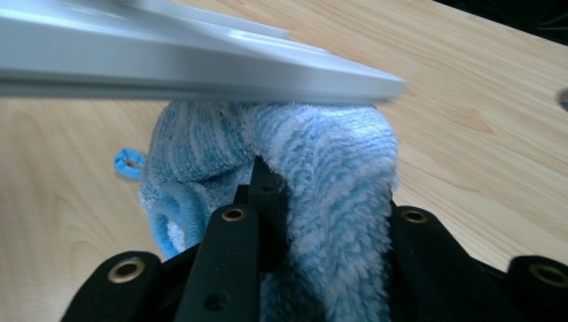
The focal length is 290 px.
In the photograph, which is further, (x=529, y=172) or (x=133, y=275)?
(x=529, y=172)

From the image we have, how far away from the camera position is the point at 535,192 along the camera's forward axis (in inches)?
7.83

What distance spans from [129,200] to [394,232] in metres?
0.195

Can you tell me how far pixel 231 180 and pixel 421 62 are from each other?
10.39 inches

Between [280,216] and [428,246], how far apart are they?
0.117 ft

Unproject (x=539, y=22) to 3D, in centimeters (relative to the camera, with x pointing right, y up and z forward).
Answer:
(106.9, 57.9, 121.2)

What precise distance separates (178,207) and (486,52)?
33.8 cm

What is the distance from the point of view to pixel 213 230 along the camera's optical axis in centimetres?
6.8

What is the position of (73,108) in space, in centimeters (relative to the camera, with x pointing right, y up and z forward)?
(-19.8, 5.0, 27.2)

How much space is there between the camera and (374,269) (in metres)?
0.064

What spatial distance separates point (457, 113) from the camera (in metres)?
0.248

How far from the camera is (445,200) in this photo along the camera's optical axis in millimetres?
198

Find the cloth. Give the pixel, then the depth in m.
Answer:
[322,167], 0.077 m

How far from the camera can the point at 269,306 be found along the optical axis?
75 mm

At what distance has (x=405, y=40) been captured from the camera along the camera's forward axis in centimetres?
31.9

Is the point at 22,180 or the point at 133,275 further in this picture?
the point at 22,180

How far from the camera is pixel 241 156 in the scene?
99 mm

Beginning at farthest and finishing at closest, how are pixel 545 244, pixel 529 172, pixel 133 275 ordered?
pixel 529 172 → pixel 545 244 → pixel 133 275
